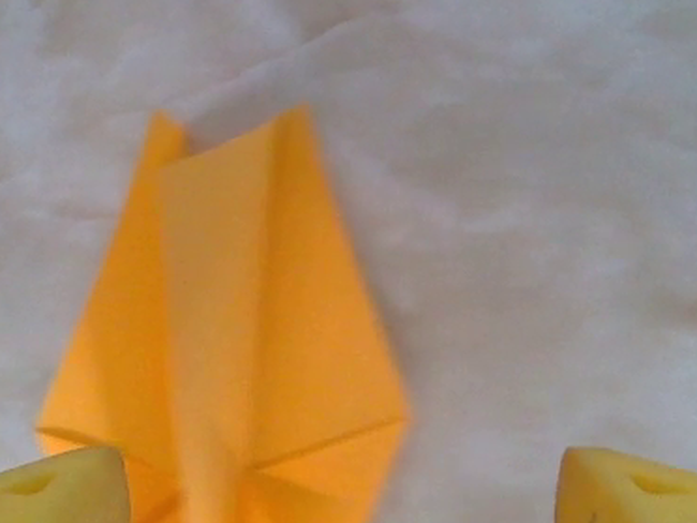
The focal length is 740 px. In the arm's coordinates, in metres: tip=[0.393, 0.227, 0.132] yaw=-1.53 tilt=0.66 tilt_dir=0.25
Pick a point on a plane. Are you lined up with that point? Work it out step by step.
Plane: at (237, 349)
Spot straight below the gripper: (406, 409)
Offset right in the picture ≈ -0.048 m
Offset up in the picture ≈ 0.017 m
Picture right, in the arm's axes = (cos(yaw), sin(yaw)) = (cos(-1.53), sin(-1.53)) = (0.041, -0.999)
Picture up, in the arm's axes = (-sin(yaw), cos(yaw)) = (0.999, 0.041)
Move = offset right · picture right + offset up · picture up = -0.048 · (0.041, -0.999) + 0.017 · (0.999, 0.041) = (0.015, 0.049) m
New position = tip + move = (0.393, 0.227) + (0.015, 0.049) = (0.408, 0.276) m
Distance to move = √(0.015² + 0.049²) = 0.051 m
Lined up (within 0.02 m)? 0.051 ≥ 0.02, so no
